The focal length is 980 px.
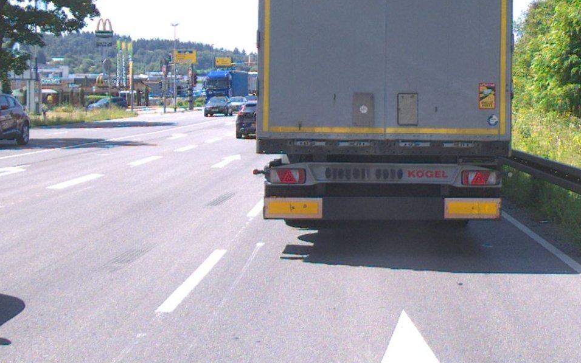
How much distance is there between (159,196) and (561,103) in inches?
634

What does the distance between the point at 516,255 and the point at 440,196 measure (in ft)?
3.60

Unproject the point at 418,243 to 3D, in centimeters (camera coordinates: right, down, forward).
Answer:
(139, 64, 1065)

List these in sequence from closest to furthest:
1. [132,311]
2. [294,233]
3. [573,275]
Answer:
[132,311] < [573,275] < [294,233]

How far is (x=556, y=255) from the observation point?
986cm

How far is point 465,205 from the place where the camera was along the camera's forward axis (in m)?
9.69

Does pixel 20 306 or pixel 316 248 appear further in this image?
pixel 316 248

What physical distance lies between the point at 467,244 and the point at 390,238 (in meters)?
1.12

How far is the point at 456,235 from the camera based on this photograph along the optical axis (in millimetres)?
11398

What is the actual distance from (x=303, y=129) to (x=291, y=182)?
529mm

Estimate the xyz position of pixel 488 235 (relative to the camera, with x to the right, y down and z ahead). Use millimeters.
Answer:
(2327, 612, 11459)

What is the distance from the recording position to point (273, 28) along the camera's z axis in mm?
9700

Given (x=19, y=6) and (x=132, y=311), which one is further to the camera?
(x=19, y=6)

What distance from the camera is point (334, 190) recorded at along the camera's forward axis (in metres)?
10.6

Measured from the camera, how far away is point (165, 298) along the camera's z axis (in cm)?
791

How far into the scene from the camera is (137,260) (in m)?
9.69

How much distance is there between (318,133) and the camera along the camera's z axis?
380 inches

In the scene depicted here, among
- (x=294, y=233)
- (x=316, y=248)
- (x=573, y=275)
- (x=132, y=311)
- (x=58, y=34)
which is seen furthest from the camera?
(x=58, y=34)

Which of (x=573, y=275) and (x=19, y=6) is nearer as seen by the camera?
(x=573, y=275)

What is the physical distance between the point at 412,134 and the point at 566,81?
68.9 ft

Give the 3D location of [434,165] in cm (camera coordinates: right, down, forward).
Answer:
(170, -17, 1157)

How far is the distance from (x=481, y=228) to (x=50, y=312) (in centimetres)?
618

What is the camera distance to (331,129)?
9.64 metres
